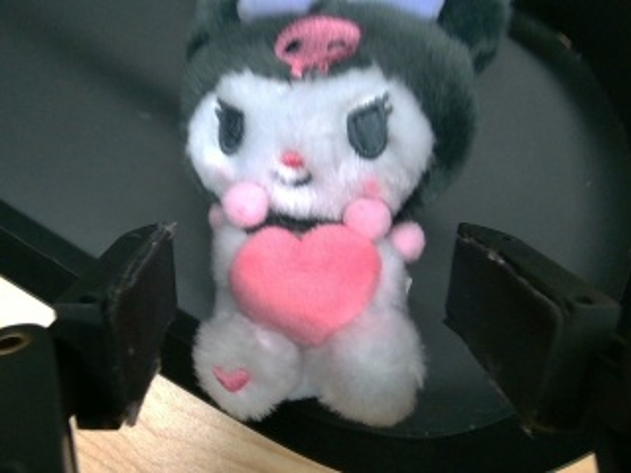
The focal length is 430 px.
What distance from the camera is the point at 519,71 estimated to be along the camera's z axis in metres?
0.146

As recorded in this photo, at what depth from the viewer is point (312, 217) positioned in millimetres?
95

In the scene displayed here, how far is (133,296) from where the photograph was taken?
0.073m

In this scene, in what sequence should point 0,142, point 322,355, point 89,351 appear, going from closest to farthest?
1. point 89,351
2. point 322,355
3. point 0,142

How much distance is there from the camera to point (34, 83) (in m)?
0.135

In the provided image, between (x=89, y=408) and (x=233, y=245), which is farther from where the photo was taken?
(x=233, y=245)

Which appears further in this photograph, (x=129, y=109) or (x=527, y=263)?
(x=129, y=109)

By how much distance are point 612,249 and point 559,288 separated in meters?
0.092

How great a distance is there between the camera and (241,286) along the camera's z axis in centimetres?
9.1

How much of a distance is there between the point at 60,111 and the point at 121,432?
0.352 ft

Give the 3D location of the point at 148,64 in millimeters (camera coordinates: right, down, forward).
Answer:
(-56, -58, 138)

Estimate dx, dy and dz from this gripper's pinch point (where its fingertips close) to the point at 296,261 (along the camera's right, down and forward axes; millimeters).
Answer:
(-3, -1, -22)

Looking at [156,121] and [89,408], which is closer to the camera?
[89,408]

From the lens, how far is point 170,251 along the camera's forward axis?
0.095 meters

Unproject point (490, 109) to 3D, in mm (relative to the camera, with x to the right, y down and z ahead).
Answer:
(57, -42, 145)

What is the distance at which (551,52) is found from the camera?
14.6cm

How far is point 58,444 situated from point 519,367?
2.81 inches

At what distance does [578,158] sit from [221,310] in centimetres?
12.4

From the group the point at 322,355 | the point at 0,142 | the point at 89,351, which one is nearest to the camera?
the point at 89,351

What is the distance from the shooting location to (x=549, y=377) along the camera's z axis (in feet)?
0.233

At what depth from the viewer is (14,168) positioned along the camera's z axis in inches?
5.24

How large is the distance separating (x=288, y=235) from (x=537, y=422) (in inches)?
2.20

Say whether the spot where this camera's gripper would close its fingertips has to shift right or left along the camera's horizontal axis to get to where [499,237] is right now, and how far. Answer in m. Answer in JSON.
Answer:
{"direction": "right", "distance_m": 0.039}

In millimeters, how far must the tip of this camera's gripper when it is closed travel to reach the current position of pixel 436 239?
50

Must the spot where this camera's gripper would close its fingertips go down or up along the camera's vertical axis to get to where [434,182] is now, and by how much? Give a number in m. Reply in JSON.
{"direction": "up", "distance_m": 0.019}

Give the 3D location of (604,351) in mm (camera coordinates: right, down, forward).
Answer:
(44, 18, 70)
